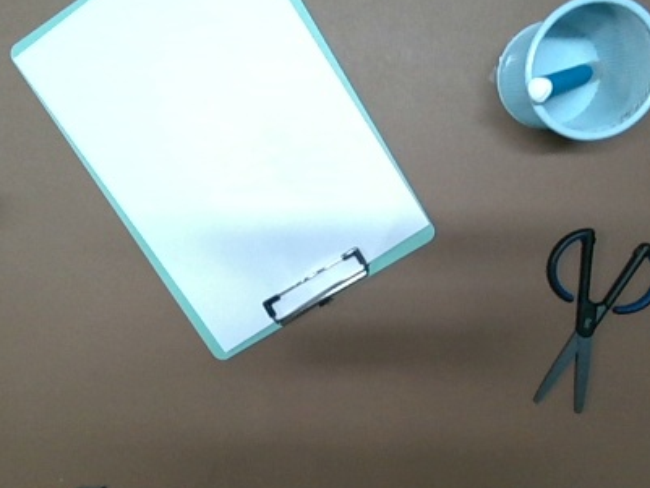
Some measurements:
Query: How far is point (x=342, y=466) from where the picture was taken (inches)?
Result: 22.4 in.
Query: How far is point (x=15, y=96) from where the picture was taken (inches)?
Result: 20.7 in.
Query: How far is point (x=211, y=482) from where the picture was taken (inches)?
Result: 22.8 in.
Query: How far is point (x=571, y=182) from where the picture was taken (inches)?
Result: 20.2 in.
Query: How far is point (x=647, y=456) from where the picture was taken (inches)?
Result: 21.6 in.
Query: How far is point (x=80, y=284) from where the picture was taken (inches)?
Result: 21.7 in.
